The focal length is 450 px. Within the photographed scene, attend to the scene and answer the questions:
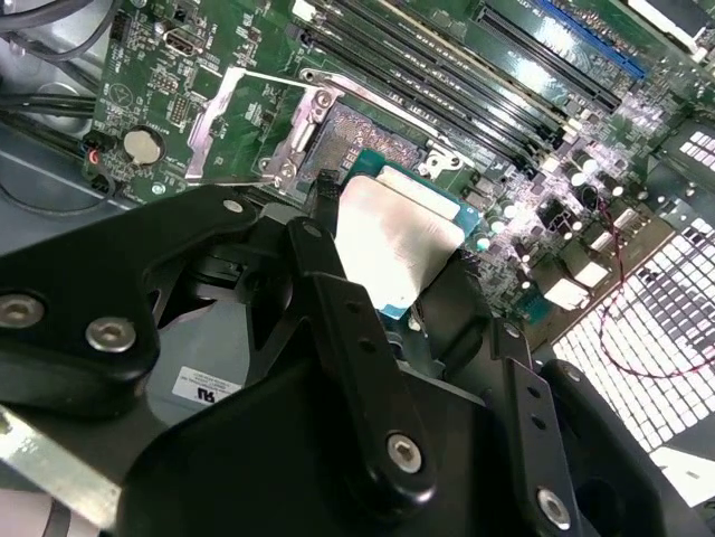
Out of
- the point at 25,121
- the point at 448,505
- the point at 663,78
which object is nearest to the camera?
the point at 448,505

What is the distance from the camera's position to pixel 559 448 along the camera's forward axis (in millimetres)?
79

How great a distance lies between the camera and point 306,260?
96 mm

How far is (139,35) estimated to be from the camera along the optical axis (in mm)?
221

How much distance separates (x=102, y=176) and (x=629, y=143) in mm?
306

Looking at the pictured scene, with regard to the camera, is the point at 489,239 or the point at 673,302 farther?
the point at 489,239

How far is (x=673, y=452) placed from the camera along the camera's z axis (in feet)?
0.604

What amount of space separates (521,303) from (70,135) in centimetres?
31.3

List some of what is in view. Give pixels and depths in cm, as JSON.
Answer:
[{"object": "cpu cover", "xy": [299, 132], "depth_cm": 24.1}, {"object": "chip", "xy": [397, 237], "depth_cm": 14.6}]

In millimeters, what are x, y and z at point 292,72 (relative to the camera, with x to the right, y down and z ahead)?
(-33, -101, 230)

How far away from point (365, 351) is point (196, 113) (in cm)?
21.3

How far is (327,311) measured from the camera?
0.264ft

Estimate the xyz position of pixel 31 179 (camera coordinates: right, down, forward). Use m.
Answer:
(-0.182, -0.049, 0.247)

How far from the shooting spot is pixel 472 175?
260 millimetres

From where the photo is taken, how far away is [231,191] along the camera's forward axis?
108 mm

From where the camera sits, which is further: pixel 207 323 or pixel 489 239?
pixel 489 239

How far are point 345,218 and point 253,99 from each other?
0.132 m

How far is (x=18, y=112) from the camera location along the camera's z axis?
25.9 centimetres
